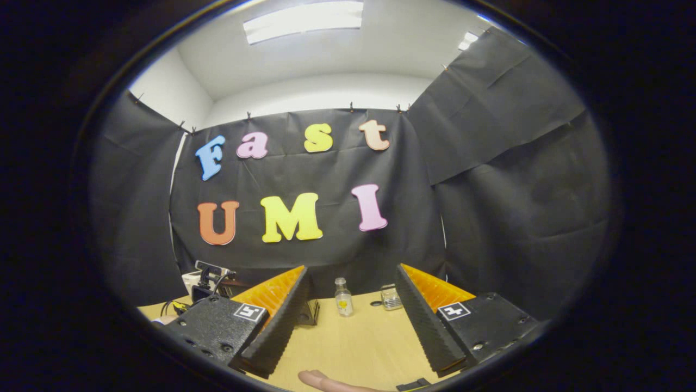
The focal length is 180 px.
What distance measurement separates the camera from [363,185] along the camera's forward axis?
1.043 meters

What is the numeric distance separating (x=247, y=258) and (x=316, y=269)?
1.331ft

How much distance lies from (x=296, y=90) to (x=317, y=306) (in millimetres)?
1828

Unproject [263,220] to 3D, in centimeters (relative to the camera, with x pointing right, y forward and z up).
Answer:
(-49.2, 92.0, -13.4)

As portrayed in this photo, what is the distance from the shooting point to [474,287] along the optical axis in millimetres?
675

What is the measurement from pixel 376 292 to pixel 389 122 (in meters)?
1.294

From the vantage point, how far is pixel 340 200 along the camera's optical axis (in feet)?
3.315

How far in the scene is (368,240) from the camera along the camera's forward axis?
0.963 metres

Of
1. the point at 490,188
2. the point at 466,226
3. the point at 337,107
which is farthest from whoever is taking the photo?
the point at 337,107

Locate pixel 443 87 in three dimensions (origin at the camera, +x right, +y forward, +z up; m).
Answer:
(0.621, 0.778, 0.829)

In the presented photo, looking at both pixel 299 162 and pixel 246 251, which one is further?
pixel 299 162

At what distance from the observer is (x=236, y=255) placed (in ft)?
2.671

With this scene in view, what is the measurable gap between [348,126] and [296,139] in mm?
393

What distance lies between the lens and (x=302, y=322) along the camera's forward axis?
1.492 feet

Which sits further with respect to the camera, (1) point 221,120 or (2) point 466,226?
(1) point 221,120

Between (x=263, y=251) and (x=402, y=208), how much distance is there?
34.32 inches

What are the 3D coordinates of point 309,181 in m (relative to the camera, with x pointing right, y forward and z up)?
(-0.236, 1.021, 0.131)

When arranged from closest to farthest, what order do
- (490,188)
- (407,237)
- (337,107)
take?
(490,188) < (407,237) < (337,107)

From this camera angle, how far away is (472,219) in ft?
2.512

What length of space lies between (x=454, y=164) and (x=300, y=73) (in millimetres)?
1781

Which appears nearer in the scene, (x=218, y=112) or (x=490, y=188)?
(x=490, y=188)

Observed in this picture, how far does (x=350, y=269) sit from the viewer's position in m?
0.905

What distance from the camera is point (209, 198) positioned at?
0.862m
